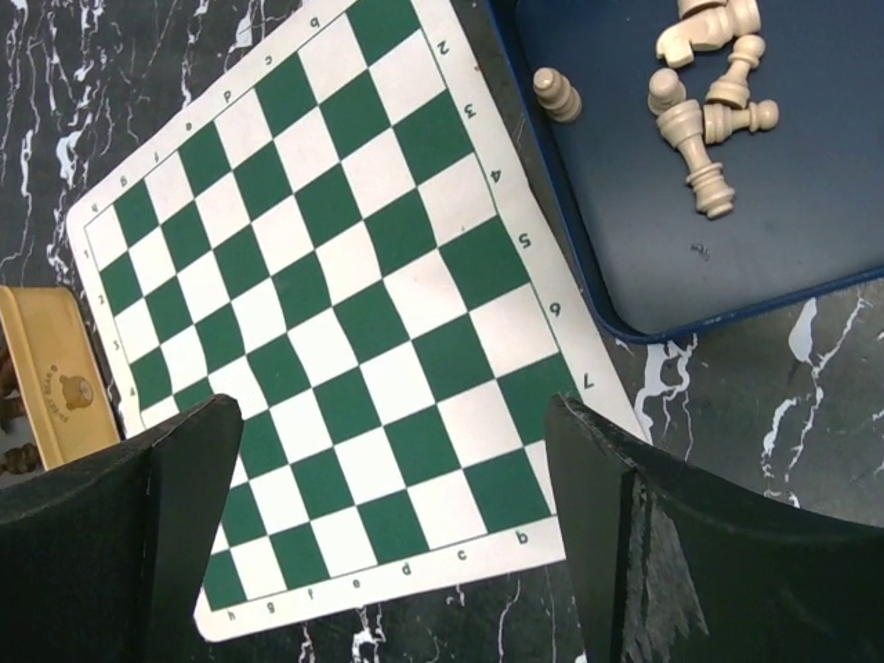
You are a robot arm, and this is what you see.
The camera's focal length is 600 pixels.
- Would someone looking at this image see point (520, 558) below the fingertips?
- Yes
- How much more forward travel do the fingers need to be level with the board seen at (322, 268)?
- 6.8 inches
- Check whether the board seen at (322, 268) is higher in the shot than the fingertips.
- Yes
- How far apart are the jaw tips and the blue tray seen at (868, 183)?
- 8.4 inches
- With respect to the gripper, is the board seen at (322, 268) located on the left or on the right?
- Left
